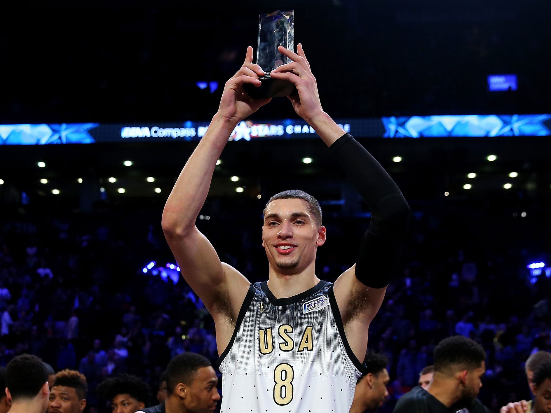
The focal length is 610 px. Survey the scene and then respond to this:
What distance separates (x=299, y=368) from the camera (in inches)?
85.0

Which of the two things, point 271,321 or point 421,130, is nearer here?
point 271,321

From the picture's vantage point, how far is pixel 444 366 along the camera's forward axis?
393 cm

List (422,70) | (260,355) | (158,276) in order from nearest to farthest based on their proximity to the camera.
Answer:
(260,355), (158,276), (422,70)

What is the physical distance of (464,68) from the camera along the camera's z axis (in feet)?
53.6

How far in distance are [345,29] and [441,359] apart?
14.8 meters

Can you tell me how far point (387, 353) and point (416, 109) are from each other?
725 centimetres

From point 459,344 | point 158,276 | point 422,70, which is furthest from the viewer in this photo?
point 422,70

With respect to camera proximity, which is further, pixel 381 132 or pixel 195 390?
pixel 381 132

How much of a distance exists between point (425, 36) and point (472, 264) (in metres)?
7.25

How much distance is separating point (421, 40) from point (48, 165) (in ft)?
37.2

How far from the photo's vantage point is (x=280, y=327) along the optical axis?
7.39ft

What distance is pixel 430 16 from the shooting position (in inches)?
691

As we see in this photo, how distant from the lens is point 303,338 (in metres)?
2.22

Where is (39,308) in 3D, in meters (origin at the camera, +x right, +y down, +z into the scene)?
(-4.93, 2.13, 12.76)

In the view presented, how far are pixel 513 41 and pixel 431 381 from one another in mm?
15414

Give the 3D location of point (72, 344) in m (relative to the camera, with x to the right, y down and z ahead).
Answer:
(-3.70, 2.52, 11.13)

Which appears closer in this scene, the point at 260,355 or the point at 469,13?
the point at 260,355

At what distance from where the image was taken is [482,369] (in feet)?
13.2

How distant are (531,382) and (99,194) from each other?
16.2 metres

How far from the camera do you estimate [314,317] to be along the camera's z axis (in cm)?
227

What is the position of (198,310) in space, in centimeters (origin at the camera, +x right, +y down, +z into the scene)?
(-153, 207, 1213)

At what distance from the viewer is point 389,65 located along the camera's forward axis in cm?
1660
